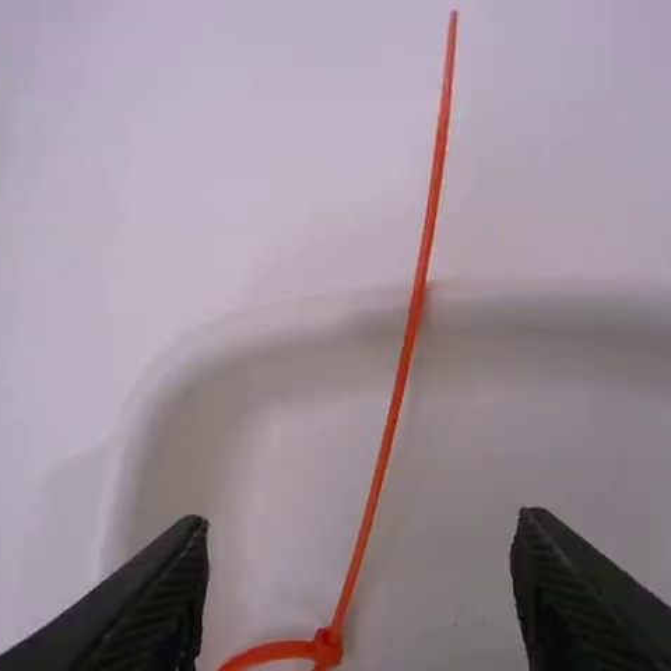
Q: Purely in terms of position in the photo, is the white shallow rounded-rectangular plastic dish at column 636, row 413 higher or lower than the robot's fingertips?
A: Higher
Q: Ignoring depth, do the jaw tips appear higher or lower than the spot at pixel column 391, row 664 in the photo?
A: Higher
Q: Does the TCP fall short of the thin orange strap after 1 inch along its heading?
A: Yes
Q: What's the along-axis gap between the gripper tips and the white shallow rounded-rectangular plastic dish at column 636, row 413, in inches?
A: 2.7
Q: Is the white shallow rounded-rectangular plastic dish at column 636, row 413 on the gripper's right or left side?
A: right
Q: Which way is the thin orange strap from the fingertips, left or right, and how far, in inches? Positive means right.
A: -0.5
